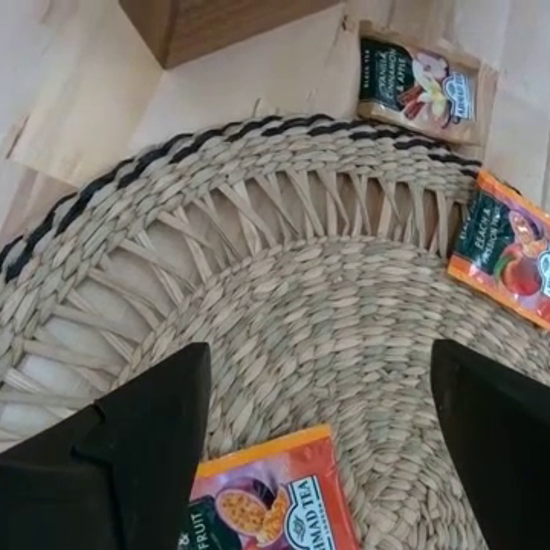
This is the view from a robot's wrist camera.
Query: Tell me how much farther the gripper must advance to line up with the red strawberry tea sachet located at (515, 251).
A) 8.8 cm
B) 3.1 cm
C) 5.2 cm
D) 14.8 cm
Result: D
Query: To grab the red strawberry tea sachet located at (515, 251), do I steer left or right?
A) left
B) right
Result: B
